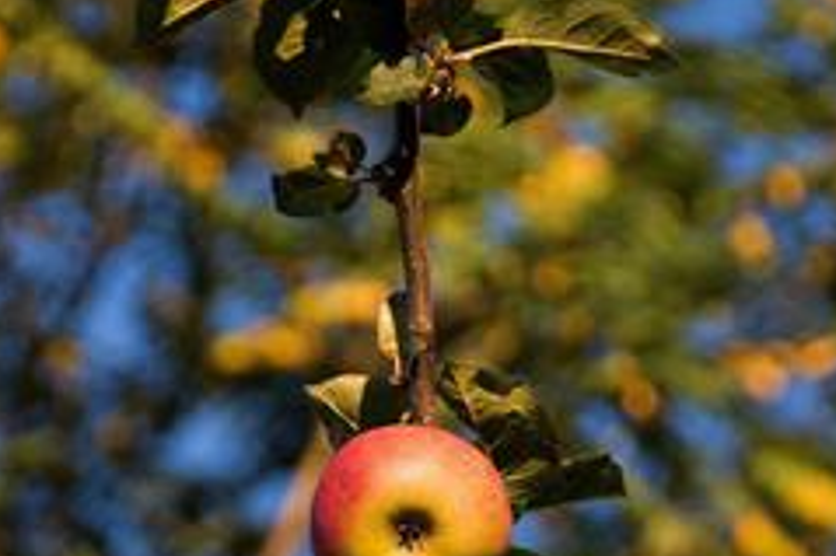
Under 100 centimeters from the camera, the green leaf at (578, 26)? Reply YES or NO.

NO

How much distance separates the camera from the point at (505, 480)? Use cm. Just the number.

150

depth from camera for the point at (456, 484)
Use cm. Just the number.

144

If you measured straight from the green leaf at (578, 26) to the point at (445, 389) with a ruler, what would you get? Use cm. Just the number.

14

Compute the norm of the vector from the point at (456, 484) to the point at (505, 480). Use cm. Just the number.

6

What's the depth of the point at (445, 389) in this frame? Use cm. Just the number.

148

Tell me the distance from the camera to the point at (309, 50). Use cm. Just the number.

150

